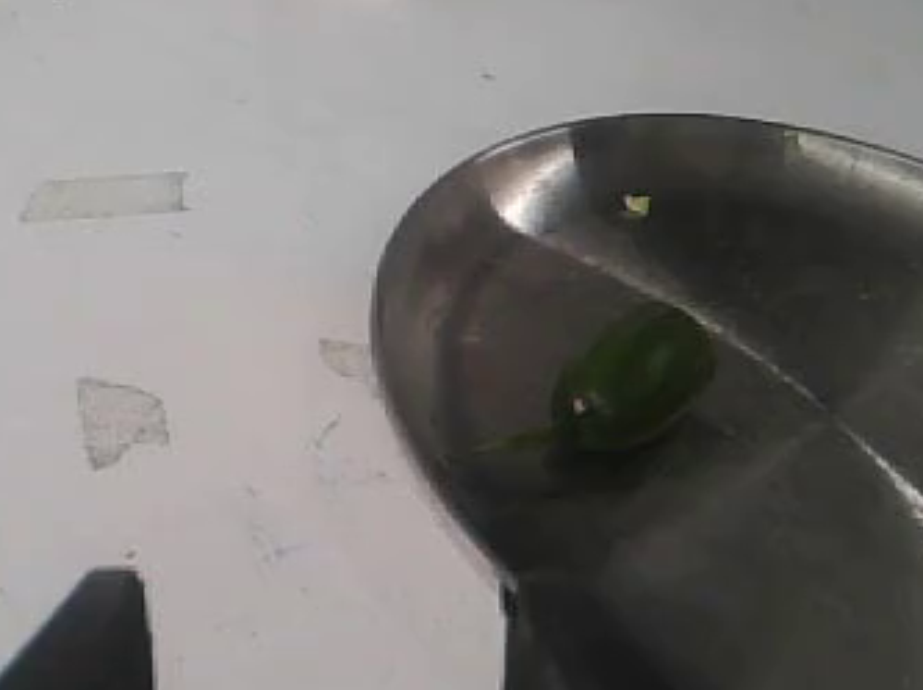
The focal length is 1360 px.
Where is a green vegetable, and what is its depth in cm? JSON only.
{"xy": [647, 364], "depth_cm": 34.7}
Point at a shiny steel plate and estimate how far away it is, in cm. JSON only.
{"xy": [913, 547], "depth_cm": 33.9}
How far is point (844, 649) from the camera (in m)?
0.31
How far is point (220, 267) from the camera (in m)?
0.39
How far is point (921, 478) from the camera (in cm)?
35.9
